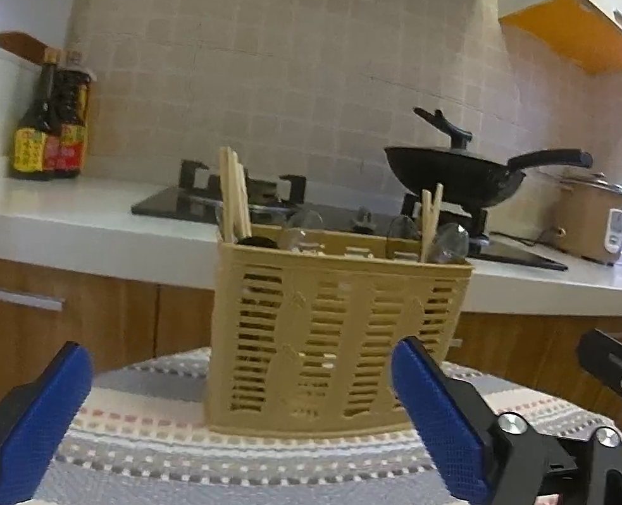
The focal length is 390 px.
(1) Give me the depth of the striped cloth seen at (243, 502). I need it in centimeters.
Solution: Around 20.3 cm.
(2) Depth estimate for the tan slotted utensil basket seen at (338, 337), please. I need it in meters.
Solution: About 0.256 m.
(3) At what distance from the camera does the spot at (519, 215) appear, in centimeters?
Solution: About 115.8 cm from the camera.
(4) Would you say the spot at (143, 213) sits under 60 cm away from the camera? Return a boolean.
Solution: True
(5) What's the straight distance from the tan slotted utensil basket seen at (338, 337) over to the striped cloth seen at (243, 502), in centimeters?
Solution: Around 12.4 cm.
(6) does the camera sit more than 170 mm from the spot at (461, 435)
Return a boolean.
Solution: False
